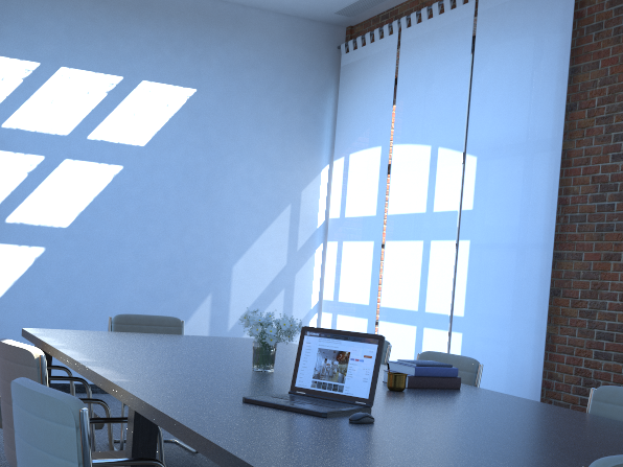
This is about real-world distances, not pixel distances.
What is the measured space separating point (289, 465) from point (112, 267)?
711 centimetres

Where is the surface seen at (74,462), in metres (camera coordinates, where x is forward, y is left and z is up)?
(2.38, 0.61, -0.59)

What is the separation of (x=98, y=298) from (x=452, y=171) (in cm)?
365

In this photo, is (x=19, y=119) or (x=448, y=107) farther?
(x=19, y=119)

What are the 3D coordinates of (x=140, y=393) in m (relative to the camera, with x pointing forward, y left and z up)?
(3.37, 0.62, -0.58)

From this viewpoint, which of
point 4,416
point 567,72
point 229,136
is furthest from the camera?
point 229,136

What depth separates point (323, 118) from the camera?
10.1m

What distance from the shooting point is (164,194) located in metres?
9.32

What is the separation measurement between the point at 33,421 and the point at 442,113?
603 cm

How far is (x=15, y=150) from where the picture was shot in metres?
8.76

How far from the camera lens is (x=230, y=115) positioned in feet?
31.6

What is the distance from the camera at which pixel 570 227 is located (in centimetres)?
649

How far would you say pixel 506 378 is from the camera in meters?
6.85

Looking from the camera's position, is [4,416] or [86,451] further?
[4,416]

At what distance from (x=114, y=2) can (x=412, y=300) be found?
4.05 m

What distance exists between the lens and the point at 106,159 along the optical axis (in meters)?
9.10

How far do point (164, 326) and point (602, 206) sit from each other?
320 cm

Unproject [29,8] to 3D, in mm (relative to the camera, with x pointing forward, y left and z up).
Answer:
(8841, 2587, 2053)

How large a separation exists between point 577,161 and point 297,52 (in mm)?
4213

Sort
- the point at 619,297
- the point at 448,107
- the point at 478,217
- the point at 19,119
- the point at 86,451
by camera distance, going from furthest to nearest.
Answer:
the point at 19,119
the point at 448,107
the point at 478,217
the point at 619,297
the point at 86,451

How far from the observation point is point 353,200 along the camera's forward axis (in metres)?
9.46

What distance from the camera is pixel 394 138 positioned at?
8.80 metres

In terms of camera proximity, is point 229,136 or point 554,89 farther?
point 229,136
